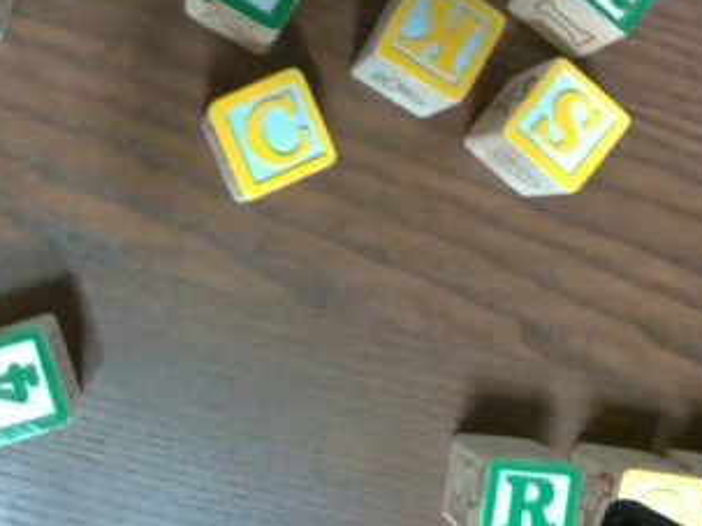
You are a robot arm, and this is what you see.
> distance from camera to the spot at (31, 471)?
Approximately 23.3 centimeters.
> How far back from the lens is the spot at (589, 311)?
Approximately 27.8 centimeters.
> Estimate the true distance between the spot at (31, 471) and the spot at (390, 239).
Approximately 14.2 centimeters.
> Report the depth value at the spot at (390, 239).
Approximately 26.0 centimeters.
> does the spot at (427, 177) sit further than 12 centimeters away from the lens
Yep.
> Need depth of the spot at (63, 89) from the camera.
Approximately 23.0 centimeters.
